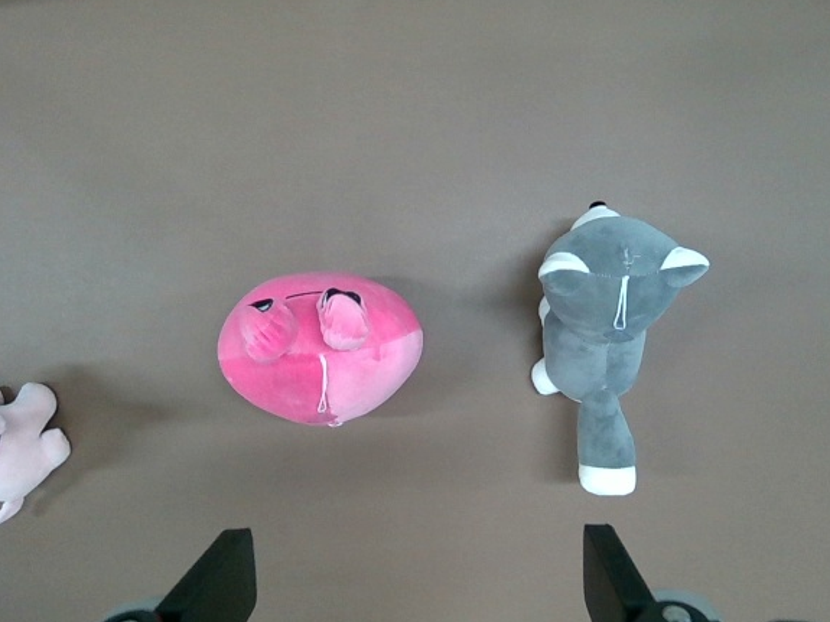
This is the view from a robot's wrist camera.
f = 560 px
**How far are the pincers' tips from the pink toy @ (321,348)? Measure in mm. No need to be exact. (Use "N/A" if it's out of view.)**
approx. 314 mm

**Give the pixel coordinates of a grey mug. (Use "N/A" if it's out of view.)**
N/A

